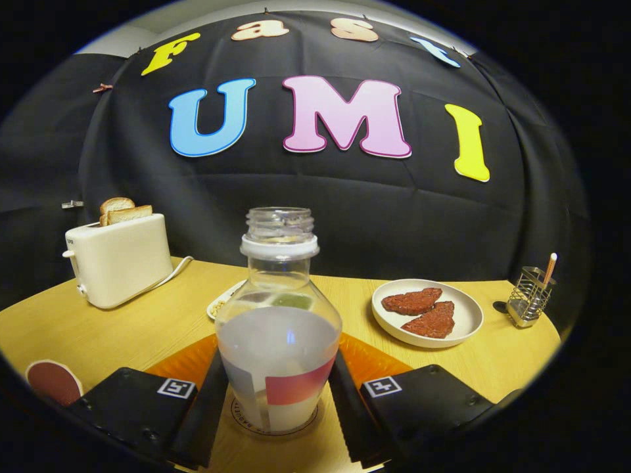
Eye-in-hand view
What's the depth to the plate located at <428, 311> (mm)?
296 millimetres, roughly.
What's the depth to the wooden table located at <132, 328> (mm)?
211 millimetres, roughly.
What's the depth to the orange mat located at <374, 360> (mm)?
94 millimetres, roughly.
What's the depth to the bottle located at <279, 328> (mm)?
79 millimetres, roughly.
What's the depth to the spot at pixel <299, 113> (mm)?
485 millimetres, roughly.
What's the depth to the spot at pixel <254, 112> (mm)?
488 millimetres, roughly.
